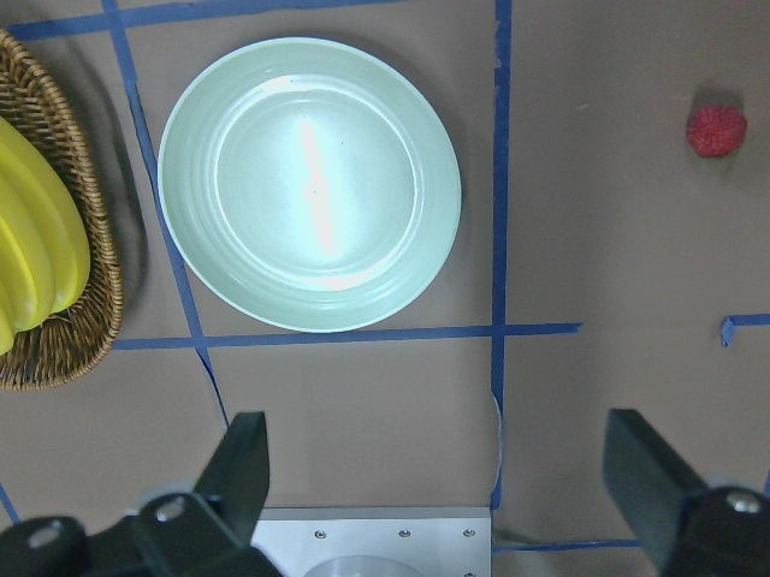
wrist-cam fingertip alignment to the strawberry: 174 millimeters to the right, 95 millimeters up
the strawberry depth along approach from the fingertips: 201 millimeters
